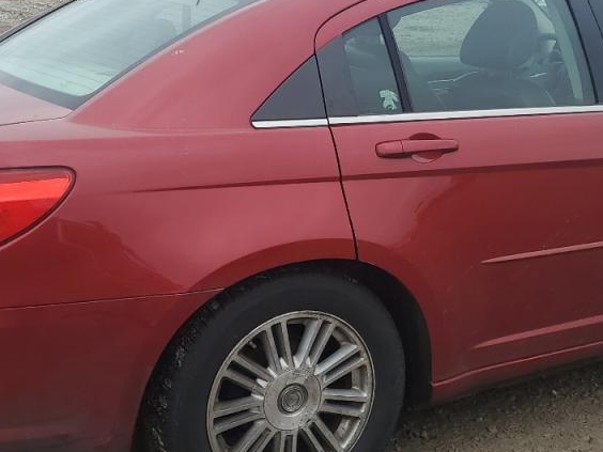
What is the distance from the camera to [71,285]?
273 centimetres

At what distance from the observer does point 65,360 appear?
9.13 ft

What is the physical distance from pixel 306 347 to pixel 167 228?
56 cm

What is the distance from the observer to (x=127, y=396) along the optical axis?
2889 millimetres

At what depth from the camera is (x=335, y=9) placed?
321 cm

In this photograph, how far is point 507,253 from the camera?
3343 mm

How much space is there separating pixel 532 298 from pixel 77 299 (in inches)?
58.2

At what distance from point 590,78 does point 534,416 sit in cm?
124

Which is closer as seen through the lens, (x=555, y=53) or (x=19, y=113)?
(x=19, y=113)

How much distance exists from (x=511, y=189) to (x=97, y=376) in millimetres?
1351

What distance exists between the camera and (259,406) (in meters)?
3.06

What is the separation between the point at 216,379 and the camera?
116 inches

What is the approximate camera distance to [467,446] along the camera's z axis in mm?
3680

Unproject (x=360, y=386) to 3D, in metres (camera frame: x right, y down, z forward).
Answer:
(0.18, 0.48, 3.22)

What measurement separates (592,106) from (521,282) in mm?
643

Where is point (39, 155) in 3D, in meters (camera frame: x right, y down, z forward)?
(-0.65, -0.17, 2.75)

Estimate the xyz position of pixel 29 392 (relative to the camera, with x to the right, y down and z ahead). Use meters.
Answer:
(-0.68, 0.42, 2.78)

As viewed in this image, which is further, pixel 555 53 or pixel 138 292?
pixel 555 53

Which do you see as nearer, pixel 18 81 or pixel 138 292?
pixel 138 292

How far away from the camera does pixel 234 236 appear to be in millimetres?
2868

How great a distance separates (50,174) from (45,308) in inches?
13.0
